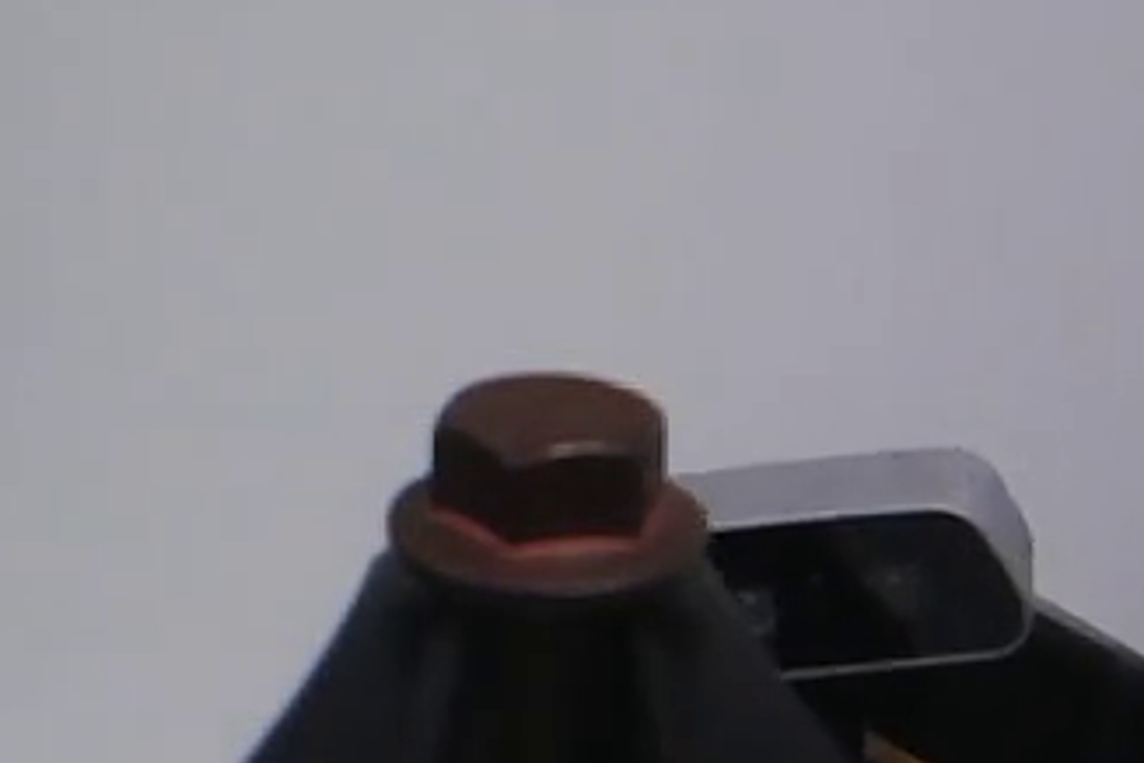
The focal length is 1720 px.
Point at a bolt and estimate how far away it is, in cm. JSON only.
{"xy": [544, 456], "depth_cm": 10.1}
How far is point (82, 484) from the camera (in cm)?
73.2
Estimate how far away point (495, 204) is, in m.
0.664
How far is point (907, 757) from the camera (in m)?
0.276
